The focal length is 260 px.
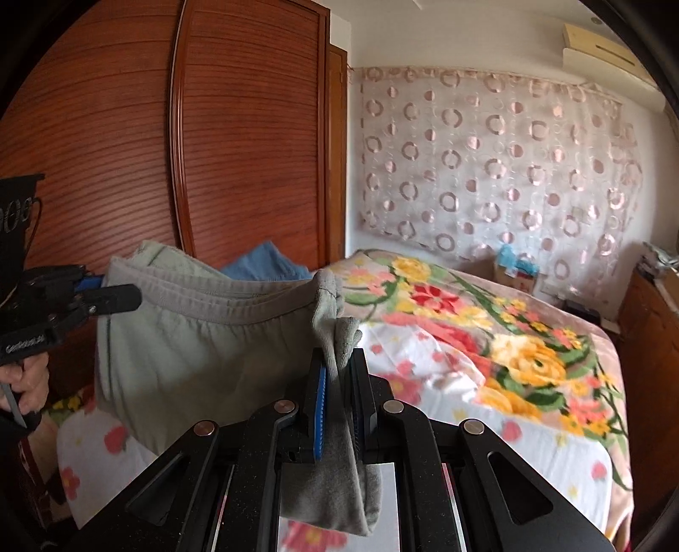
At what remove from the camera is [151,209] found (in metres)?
0.632

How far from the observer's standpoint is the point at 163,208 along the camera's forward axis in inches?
26.07

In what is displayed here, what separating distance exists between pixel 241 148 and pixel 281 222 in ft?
1.168

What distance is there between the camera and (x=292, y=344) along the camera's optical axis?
0.151 m

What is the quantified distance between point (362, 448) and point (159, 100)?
3.035 feet

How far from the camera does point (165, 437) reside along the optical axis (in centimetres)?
12.8

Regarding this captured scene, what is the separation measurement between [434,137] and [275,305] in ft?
6.124

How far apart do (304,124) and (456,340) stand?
1.014m

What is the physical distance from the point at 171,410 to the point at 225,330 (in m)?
0.067

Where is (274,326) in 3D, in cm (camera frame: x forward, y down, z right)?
(16.0, 2.0, -3.8)

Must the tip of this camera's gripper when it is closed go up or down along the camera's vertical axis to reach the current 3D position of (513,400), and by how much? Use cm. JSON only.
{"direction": "down", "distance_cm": 24.5}

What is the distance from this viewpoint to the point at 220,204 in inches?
31.68

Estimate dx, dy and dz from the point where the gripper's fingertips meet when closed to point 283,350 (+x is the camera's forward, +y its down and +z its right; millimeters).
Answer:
(22, -4, -32)

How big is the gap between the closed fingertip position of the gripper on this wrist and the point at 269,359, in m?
0.046

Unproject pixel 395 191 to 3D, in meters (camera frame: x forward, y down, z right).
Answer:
(1.873, -0.774, 0.441)

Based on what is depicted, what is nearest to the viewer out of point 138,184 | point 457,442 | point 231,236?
point 457,442

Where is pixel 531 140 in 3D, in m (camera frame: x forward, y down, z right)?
(1.109, -0.956, 1.213)

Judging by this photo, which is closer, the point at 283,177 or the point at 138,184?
the point at 138,184

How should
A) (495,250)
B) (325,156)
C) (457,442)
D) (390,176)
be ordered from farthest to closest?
(390,176), (495,250), (325,156), (457,442)

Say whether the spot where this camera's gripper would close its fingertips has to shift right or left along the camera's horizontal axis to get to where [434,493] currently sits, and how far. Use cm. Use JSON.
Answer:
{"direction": "right", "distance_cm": 2.1}

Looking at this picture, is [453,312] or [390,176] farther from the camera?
[390,176]

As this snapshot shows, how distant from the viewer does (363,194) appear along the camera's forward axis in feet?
6.750

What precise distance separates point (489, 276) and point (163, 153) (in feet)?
6.346

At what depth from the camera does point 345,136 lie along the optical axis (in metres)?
1.867

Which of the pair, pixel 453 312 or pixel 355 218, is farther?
pixel 355 218

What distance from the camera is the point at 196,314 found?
0.159m

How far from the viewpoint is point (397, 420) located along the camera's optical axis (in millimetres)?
73
